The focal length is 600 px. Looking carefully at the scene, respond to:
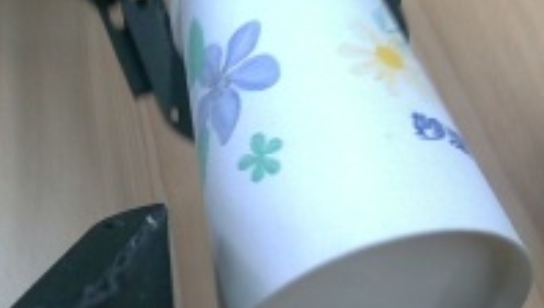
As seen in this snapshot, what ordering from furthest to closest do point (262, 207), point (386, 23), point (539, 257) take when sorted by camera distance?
1. point (539, 257)
2. point (386, 23)
3. point (262, 207)

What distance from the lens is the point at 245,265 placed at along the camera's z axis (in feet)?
0.320

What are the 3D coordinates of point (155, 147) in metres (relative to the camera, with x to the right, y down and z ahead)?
(-0.050, -0.002, 0.268)

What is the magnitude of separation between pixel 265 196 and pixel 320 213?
0.036ft

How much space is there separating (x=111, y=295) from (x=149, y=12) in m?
0.087

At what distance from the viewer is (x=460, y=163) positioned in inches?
3.98

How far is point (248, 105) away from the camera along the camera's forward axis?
0.361ft

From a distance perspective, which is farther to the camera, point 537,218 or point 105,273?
point 537,218

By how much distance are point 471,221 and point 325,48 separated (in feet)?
0.142

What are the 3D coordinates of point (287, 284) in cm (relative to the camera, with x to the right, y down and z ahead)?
(0.2, 2.0, 9.2)

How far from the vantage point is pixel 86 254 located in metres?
0.082

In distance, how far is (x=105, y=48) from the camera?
0.997 ft

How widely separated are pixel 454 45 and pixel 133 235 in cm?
23.6

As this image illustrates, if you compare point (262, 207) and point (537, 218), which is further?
point (537, 218)

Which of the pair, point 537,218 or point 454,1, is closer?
point 537,218

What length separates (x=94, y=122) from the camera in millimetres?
279

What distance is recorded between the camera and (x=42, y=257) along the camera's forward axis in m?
0.244

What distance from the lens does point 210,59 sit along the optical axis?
0.402 ft

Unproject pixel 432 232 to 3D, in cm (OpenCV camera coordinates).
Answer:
(2.5, 1.2, 8.9)

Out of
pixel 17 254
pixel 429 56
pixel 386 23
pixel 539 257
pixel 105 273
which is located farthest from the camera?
pixel 429 56

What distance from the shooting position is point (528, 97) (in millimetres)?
265

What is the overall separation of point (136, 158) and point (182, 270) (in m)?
0.059

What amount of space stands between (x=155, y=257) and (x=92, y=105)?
0.689 feet
